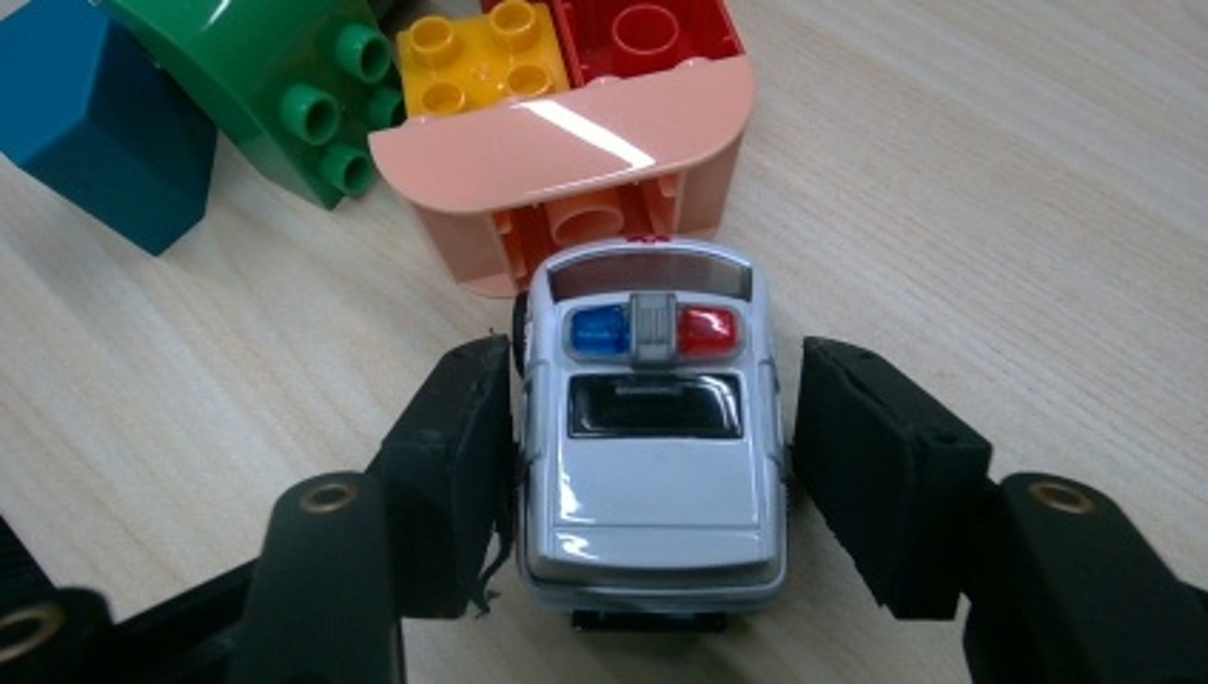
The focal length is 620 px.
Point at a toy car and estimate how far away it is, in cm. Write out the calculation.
Location: (651, 443)
Endpoints: (647, 237), (652, 611)
Apparent size = √((652 − 647)² + (611 − 237)²) = 374 px
Actual size ≈ 4.8 cm
Depth = focal length × actual size / apparent size = 620 × 4.8 / 374 = 8.0 cm
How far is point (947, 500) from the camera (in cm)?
6.6
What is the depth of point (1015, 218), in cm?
12.6
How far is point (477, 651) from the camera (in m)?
0.102
